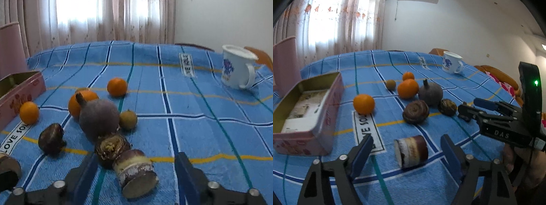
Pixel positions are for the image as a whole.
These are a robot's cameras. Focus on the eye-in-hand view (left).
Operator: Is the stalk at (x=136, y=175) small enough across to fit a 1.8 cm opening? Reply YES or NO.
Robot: NO
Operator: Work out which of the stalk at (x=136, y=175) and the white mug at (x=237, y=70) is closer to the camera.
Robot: The stalk
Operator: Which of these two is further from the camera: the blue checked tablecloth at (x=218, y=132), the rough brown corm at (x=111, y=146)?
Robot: The blue checked tablecloth
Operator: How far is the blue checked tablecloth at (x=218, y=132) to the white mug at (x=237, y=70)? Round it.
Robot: 21 cm
